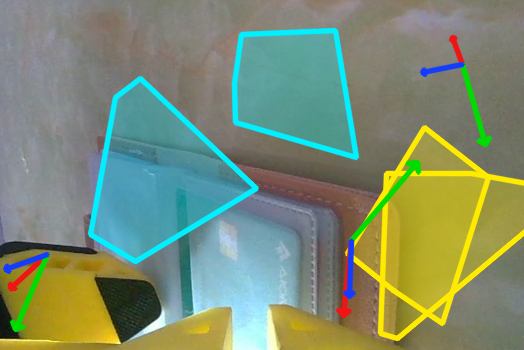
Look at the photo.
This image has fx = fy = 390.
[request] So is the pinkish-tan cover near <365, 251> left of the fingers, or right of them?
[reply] right
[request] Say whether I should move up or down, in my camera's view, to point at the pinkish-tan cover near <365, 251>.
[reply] up
